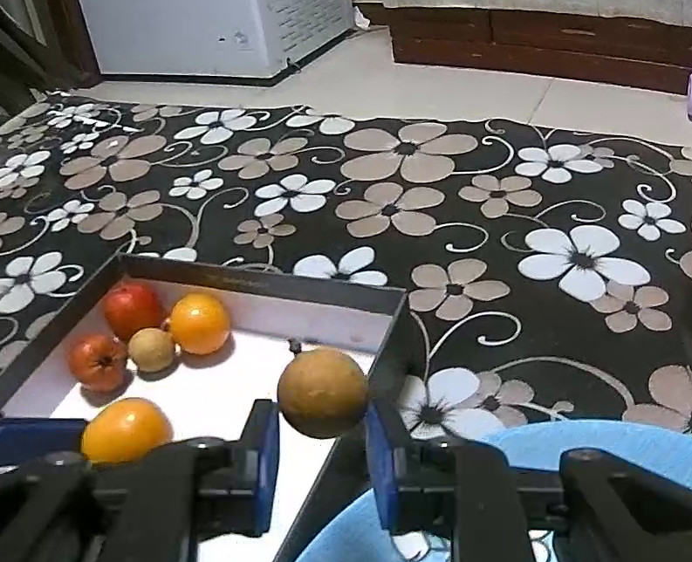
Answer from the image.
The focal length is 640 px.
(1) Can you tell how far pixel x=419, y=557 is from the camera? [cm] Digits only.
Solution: 22
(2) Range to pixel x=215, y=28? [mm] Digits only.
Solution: 1843
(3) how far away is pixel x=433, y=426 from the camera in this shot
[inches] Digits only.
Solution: 11
